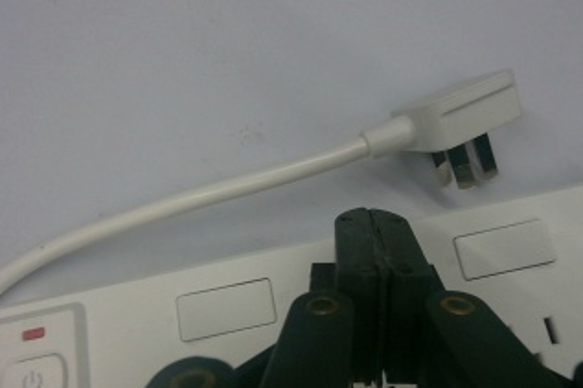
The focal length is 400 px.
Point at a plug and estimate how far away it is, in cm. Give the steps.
Position in the image: (453, 116)
Endpoints: (421, 152), (520, 112)
Apparent span = √((520 − 421)² + (152 − 112)²) = 107 px
True span ≈ 3.4 cm
Depth = focal length × true span ÷ apparent span = 400 × 3.4 ÷ 107 = 12.7 cm
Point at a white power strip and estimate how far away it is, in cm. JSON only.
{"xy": [578, 285], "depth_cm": 11.9}
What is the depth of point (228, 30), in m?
0.177
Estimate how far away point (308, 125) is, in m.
0.164
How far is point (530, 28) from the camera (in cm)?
17.1
